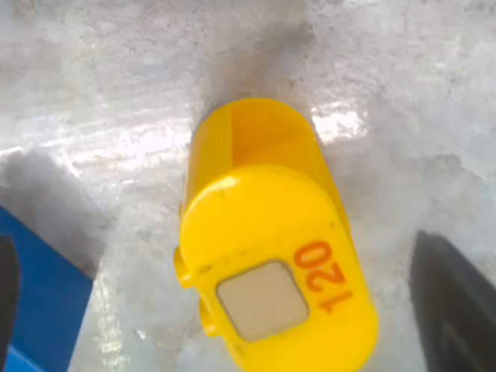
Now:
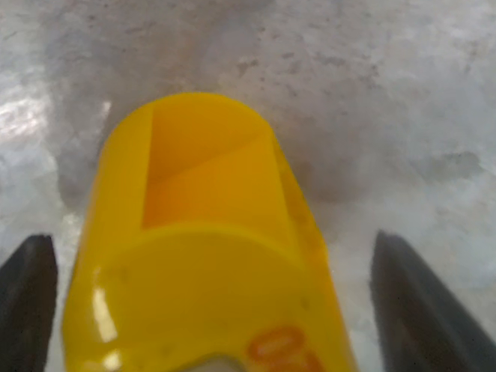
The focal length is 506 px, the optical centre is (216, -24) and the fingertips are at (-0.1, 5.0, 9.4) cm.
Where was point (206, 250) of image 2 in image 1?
[272, 183]
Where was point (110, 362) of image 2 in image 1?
[207, 259]
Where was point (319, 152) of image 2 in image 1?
[345, 148]
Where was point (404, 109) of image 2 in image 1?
[404, 119]
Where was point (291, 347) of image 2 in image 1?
[322, 258]
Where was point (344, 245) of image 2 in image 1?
[365, 221]
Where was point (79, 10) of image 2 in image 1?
[187, 37]
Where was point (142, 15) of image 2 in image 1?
[228, 43]
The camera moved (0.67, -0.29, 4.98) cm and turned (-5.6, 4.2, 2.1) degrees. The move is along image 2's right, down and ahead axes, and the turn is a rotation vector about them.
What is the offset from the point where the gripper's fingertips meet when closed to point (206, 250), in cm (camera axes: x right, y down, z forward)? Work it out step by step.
In image 1: (272, 183)
Lens distortion: small
Corrected for the turn = (272, 183) rotated by (5.6, -4.2, -2.1) degrees = (240, 125)
Parallax in y = 125 - 250 = -125 px
Pixels from centre = 125 - (-24) = 149 px
Depth = (focal length · move down - pixels from centre · move ahead) / parallax = (506 · (-0.29) - 149 · 4.98) / (-125) = (-146.74 - 742.02) / (-125) = -888.76 / (-125) = 7.1 cm
Right of the camera ≈ -0.1 cm
Down from the camera ≈ 3.6 cm
From the fingertips = (right, down, depth) - fingertips = (-0.1, 3.6, 7.1) - (-0.1, 5.0, 9.4) = (0.0, -1.4, -2.3) cm
Is that point where the fingertips would close? no
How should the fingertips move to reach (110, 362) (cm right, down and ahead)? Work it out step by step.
In image 1: (207, 259)
Lens distortion: small
Corrected for the turn = (207, 259) rotated by (5.6, -4.2, -2.1) degrees = (180, 199)
Parallax in y = 199 - 362 = -163 px
Pixels from centre = 199 - (-24) = 223 px
Depth = (focal length · move down - pixels from centre · move ahead) / parallax = (506 · (-0.29) - 223 · 4.98) / (-163) = (-146.74 - 1110.54) / (-163) = -1257.28 / (-163) = 7.7 cm
Right of the camera ≈ -1.6 cm
Down from the camera ≈ 5.5 cm
From the fingertips = (right, down, depth) - fingertips = (-1.6, 5.5, 7.7) - (-0.1, 5.0, 9.4) = (-1.5, 0.5, -1.7) cm
Is that point where the fingertips would close? yes
